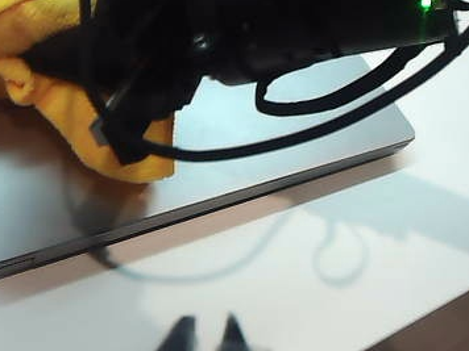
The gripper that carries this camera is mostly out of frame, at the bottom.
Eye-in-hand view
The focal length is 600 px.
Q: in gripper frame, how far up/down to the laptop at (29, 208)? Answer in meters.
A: It's 0.111 meters down.
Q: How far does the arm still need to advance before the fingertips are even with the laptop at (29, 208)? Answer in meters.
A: Roughly 0.168 meters ahead of the tips.
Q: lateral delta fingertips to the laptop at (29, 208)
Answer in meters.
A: Roughly 0.110 meters left for the laptop at (29, 208).
